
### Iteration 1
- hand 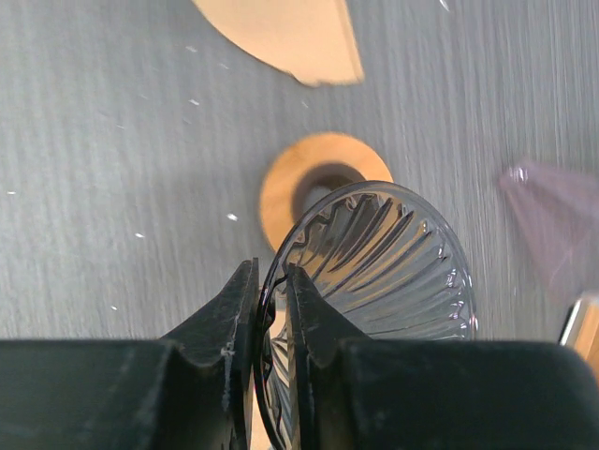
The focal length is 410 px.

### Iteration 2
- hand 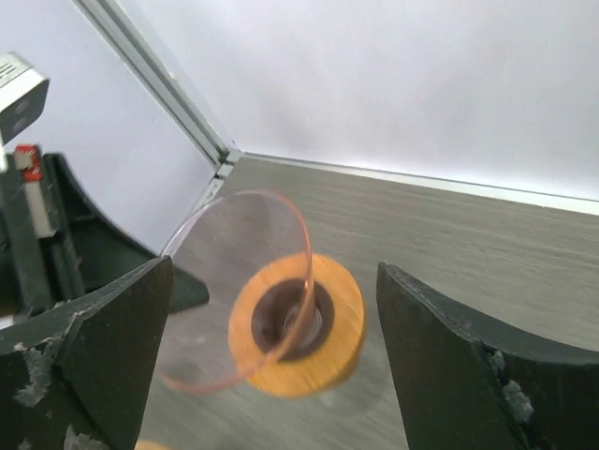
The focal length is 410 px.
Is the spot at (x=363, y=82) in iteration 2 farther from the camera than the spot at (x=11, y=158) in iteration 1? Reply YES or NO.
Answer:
YES.
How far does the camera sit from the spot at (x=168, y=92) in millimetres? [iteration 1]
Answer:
261 mm.

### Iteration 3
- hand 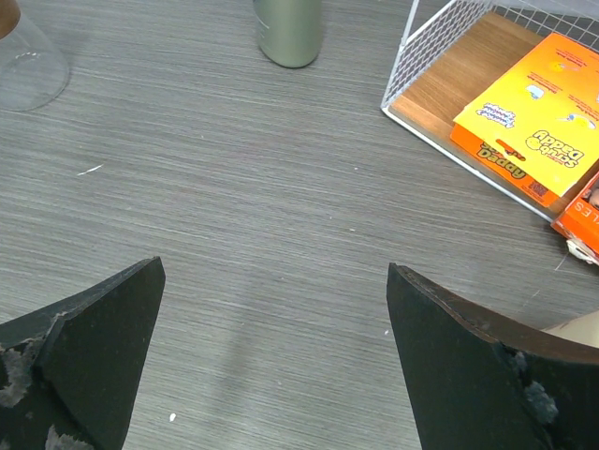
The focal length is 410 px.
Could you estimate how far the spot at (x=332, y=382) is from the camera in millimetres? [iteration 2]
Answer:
251 mm.
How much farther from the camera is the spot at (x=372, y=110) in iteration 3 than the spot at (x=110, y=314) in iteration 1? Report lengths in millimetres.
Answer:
163 mm.
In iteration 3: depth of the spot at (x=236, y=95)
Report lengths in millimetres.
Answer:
425 mm.
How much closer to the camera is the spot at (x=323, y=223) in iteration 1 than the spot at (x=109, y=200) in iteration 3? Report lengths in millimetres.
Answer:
229 mm.
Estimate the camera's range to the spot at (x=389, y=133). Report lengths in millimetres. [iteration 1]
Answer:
317 mm.
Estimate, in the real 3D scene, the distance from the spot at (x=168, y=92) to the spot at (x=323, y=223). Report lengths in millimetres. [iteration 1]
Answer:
176 mm.
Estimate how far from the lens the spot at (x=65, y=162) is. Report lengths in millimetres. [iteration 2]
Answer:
215 mm.
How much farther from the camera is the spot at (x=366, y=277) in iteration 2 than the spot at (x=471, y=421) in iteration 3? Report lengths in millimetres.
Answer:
350 mm.
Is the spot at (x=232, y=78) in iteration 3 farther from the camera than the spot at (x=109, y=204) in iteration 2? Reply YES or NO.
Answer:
NO.
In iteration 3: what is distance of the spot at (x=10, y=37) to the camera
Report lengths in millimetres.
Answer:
359 mm.
